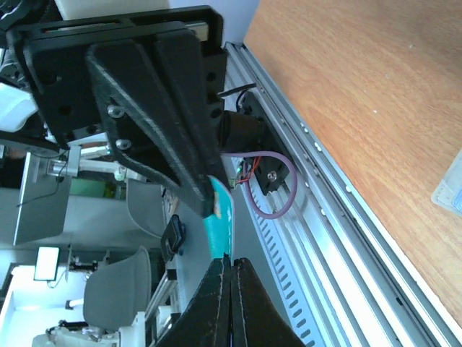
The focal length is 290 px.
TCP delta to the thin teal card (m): left: 0.004, then up: 0.009, then forward: 0.015
